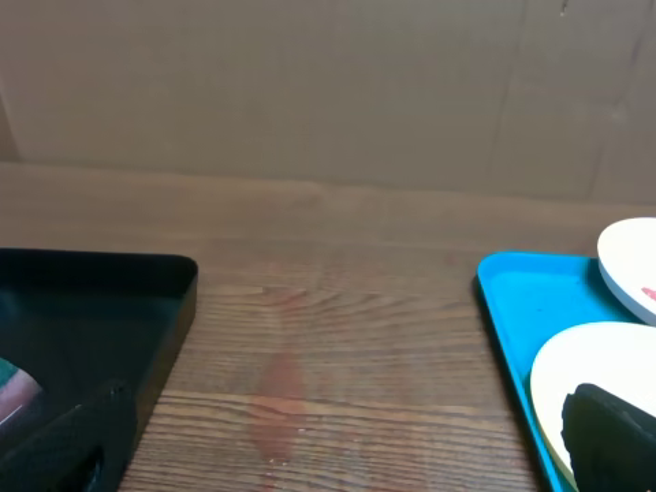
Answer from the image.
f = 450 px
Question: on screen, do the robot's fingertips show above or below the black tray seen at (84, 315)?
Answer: Below.

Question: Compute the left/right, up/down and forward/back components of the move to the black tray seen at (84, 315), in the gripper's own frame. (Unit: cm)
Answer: 21.4 centimetres left, 13.2 centimetres down, 22.2 centimetres forward.

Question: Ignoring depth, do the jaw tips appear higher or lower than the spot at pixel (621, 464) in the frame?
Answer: Higher.

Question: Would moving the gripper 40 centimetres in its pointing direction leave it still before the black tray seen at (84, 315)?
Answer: No.

